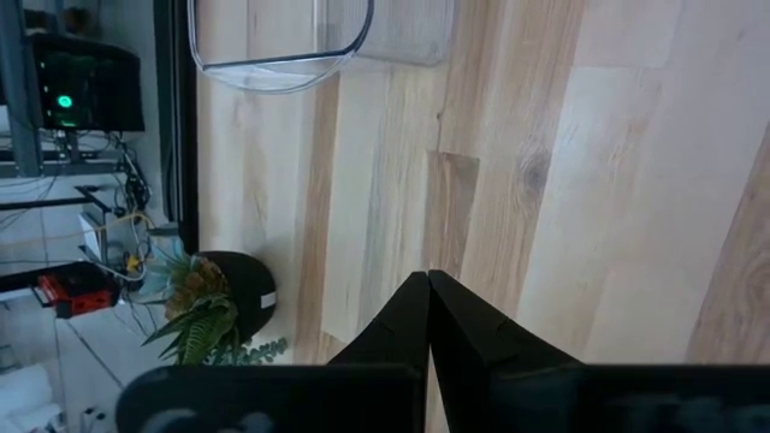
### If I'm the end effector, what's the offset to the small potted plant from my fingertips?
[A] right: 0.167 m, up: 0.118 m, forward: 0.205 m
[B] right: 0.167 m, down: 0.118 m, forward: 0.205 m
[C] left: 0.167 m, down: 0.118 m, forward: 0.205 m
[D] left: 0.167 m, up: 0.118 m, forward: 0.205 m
[C] left: 0.167 m, down: 0.118 m, forward: 0.205 m

